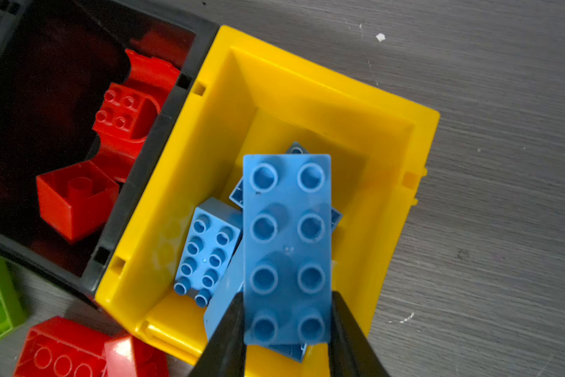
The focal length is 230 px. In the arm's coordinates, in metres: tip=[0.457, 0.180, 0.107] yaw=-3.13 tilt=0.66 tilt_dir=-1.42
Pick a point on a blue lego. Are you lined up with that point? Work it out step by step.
Blue lego: at (287, 181)
Spot straight below the gripper: (285, 303)
Offset right in the picture ~ 0.002 m
Offset up in the picture ~ 0.043 m
Picture right, in the arm's axes = (cos(yaw), sin(yaw)) = (cos(-3.13), sin(-3.13)) = (-1.000, -0.012)
Picture up, in the arm's axes = (-sin(yaw), cos(yaw)) = (0.012, -1.000)
Move = offset right * picture right + offset up * picture up = 0.002 * (-1.000, -0.012) + 0.043 * (0.012, -1.000) = (-0.001, -0.043) m
New position = tip + move = (0.457, 0.180) + (-0.001, -0.043) = (0.456, 0.137) m
Distance to move = sqrt((-0.001)**2 + (-0.043)**2) = 0.043 m
Lined up (within 0.02 m)? 0.043 >= 0.02, so no
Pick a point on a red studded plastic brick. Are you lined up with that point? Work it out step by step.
Red studded plastic brick: at (61, 351)
Spot straight below the gripper: (285, 303)
Offset right in the picture ~ -0.169 m
Offset up in the picture ~ -0.057 m
Picture right, in the arm's axes = (cos(yaw), sin(yaw)) = (cos(-3.13), sin(-3.13)) = (-1.000, -0.012)
Picture up, in the arm's axes = (-sin(yaw), cos(yaw)) = (0.012, -1.000)
Move = offset right * picture right + offset up * picture up = -0.169 * (-1.000, -0.012) + (-0.057) * (0.012, -1.000) = (0.168, 0.059) m
New position = tip + move = (0.457, 0.180) + (0.168, 0.059) = (0.625, 0.239) m
Distance to move = sqrt(0.168**2 + 0.059**2) = 0.178 m
Lined up (within 0.02 m)? 0.178 >= 0.02, so no
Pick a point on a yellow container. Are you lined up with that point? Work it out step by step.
Yellow container: at (264, 99)
Spot straight below the gripper: (285, 303)
Offset right in the picture ~ -0.022 m
Offset up in the picture ~ 0.110 m
Picture right, in the arm's axes = (cos(yaw), sin(yaw)) = (cos(-3.13), sin(-3.13)) = (-1.000, -0.012)
Picture up, in the arm's axes = (-sin(yaw), cos(yaw)) = (0.012, -1.000)
Move = offset right * picture right + offset up * picture up = -0.022 * (-1.000, -0.012) + 0.110 * (0.012, -1.000) = (0.023, -0.110) m
New position = tip + move = (0.457, 0.180) + (0.023, -0.110) = (0.480, 0.070) m
Distance to move = sqrt(0.023**2 + (-0.110)**2) = 0.112 m
Lined up (within 0.02 m)? 0.112 >= 0.02, so no
